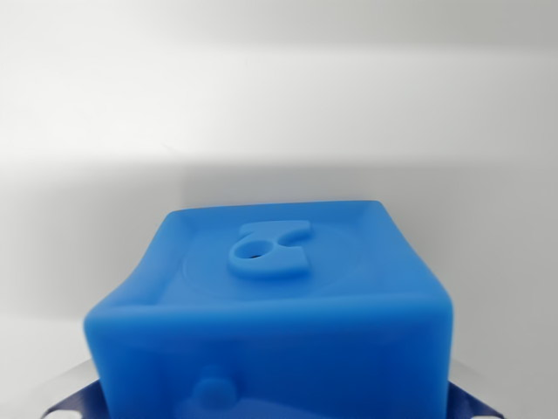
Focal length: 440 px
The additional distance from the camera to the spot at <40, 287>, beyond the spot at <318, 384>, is 0.049 m.
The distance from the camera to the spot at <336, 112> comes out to 0.110 m.
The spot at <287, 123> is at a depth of 0.111 m.
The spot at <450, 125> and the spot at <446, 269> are 0.039 m apart.
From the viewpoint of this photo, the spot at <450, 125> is 0.112 m away.
